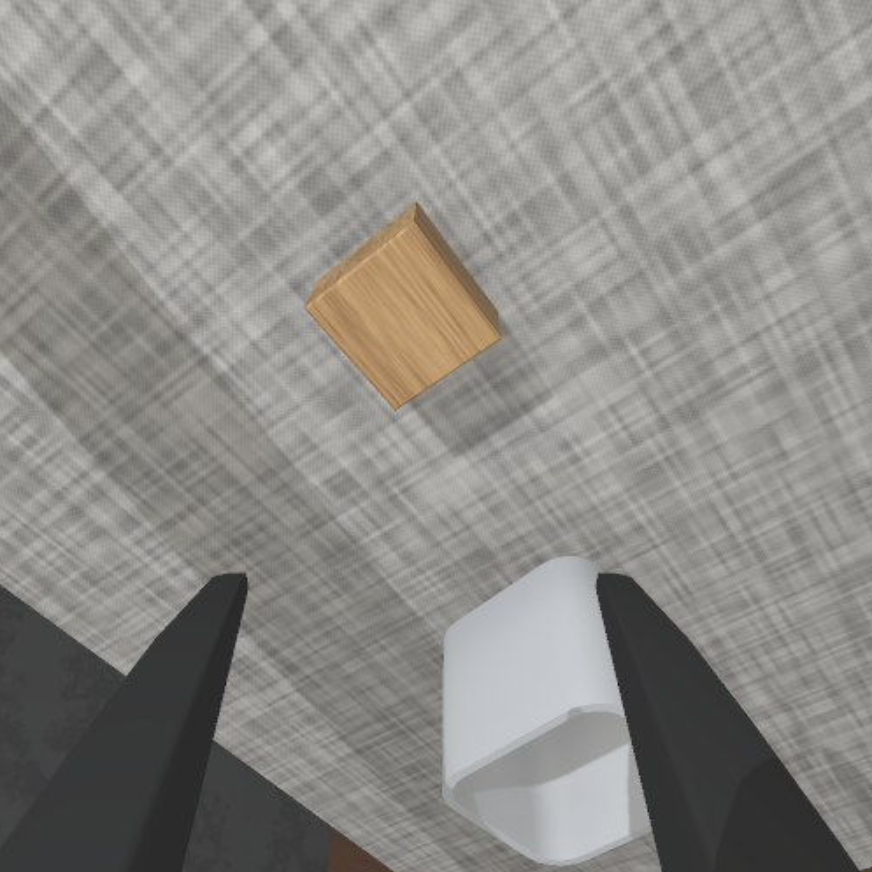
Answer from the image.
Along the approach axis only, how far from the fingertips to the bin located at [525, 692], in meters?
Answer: 0.103
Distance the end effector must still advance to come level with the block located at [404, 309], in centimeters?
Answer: 14.3
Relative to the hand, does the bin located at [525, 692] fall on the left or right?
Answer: right
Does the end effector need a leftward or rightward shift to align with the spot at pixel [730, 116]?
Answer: right
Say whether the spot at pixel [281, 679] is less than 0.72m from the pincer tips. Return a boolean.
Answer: true
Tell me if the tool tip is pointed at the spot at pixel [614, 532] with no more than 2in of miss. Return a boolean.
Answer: false
